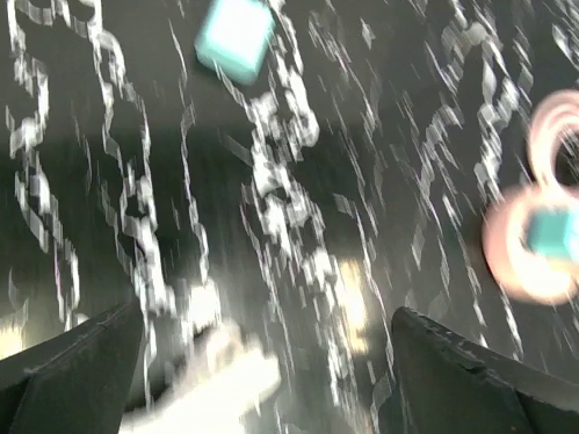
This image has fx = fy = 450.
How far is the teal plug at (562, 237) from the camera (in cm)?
36.3
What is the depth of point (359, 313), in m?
0.375
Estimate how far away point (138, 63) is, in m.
0.311
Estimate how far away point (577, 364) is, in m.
0.465
